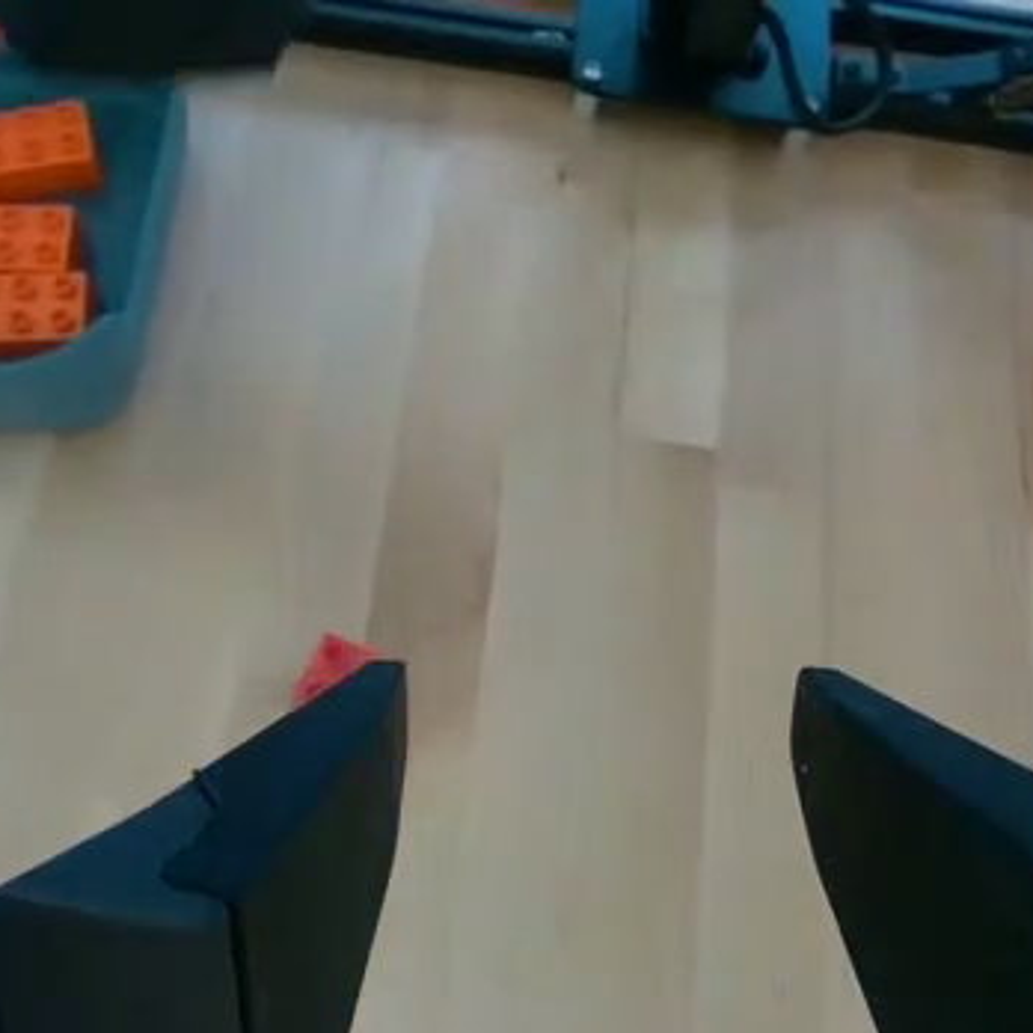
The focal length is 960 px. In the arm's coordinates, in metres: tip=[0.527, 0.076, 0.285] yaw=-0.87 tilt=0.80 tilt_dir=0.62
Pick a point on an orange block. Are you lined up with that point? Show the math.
Orange block: pixel (16, 152)
Going straight down, the gripper lands at: (485, 914)
Offset right in the image ≈ -0.216 m
Offset up in the image ≈ 0.308 m
Image right, in the arm's axes = (cos(yaw), sin(yaw)) = (cos(-0.87), sin(-0.87)) = (0.645, -0.764)
Image up, in the arm's axes = (-sin(yaw), cos(yaw)) = (0.764, 0.645)
Move = offset right × image right + offset up × image up = -0.216 × (0.645, -0.764) + 0.308 × (0.764, 0.645) = (0.096, 0.364) m
Target = tip + move = (0.527, 0.076) + (0.096, 0.364) = (0.623, 0.440) m
Distance to move = √(0.096² + 0.364²) = 0.376 m
Lined up (within 0.02 m)? 0.376 ≥ 0.02, so no
